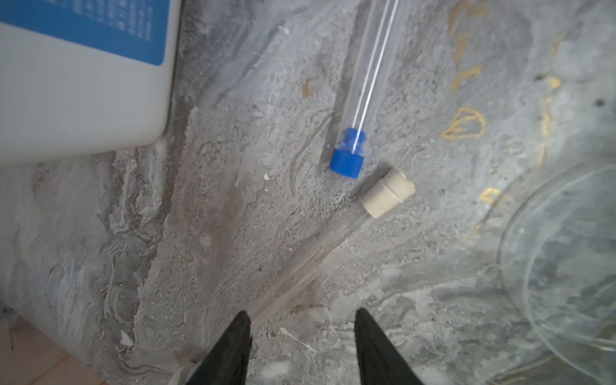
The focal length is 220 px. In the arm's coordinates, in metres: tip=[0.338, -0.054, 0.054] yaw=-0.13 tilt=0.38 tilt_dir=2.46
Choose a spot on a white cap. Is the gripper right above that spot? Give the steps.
White cap: at (388, 193)
Spot straight below the gripper: (323, 265)
Error right in the image ≈ 0.034 m
Error up in the image ≈ 0.048 m
Image right, in the arm's axes = (cos(yaw), sin(yaw)) = (cos(-0.13), sin(-0.13)) = (0.992, -0.130)
Image up, in the arm's axes = (-sin(yaw), cos(yaw)) = (0.130, 0.992)
Move = error right · image right + error up · image up = 0.034 · (0.992, -0.130) + 0.048 · (0.130, 0.992) = (0.040, 0.043) m
New position = tip + move = (0.338, -0.054) + (0.040, 0.043) = (0.378, -0.011) m
Distance to move = √(0.040² + 0.043²) = 0.059 m
Lined up (within 0.02 m)? 0.059 ≥ 0.02, so no
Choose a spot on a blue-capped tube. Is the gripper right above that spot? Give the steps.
Blue-capped tube: at (346, 159)
Spot straight below the gripper: (323, 265)
Error right in the image ≈ 0.014 m
Error up in the image ≈ 0.063 m
Image right, in the arm's axes = (cos(yaw), sin(yaw)) = (cos(-0.13), sin(-0.13)) = (0.992, -0.130)
Image up, in the arm's axes = (-sin(yaw), cos(yaw)) = (0.130, 0.992)
Move = error right · image right + error up · image up = 0.014 · (0.992, -0.130) + 0.063 · (0.130, 0.992) = (0.022, 0.061) m
New position = tip + move = (0.338, -0.054) + (0.022, 0.061) = (0.360, 0.007) m
Distance to move = √(0.022² + 0.061²) = 0.065 m
Lined up (within 0.02 m)? 0.065 ≥ 0.02, so no
